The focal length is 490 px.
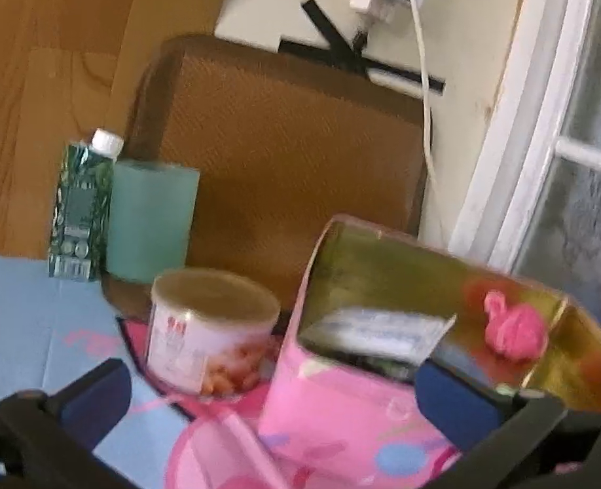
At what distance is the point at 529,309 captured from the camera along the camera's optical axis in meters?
0.464

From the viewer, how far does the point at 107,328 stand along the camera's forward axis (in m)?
0.331

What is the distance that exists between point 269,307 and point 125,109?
0.843ft

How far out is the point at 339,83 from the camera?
0.502 meters

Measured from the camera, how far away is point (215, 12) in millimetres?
434

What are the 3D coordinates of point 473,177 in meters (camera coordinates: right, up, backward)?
(0.246, 0.095, -0.662)

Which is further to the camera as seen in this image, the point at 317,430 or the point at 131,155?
the point at 131,155

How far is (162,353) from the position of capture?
28.7 centimetres

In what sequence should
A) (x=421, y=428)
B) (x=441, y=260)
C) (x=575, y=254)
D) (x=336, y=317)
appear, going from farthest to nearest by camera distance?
1. (x=575, y=254)
2. (x=441, y=260)
3. (x=336, y=317)
4. (x=421, y=428)

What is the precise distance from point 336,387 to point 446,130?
0.479 meters

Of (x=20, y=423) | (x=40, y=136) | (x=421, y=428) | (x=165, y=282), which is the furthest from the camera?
(x=40, y=136)

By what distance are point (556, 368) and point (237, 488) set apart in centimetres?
39.9

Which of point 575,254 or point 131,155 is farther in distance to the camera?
point 575,254

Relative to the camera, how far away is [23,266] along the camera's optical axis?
379mm

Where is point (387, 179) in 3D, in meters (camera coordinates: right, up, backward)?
(0.102, 0.076, -0.562)

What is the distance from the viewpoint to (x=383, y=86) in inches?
20.87

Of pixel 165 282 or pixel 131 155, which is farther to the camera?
pixel 131 155

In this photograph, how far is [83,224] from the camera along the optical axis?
0.388m

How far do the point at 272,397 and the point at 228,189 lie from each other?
0.919ft

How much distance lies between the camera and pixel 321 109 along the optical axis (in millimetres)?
496

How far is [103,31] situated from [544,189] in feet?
1.884

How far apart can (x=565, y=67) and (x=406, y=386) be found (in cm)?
55.9

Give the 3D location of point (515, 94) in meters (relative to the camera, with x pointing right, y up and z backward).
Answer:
(0.296, 0.205, -0.603)
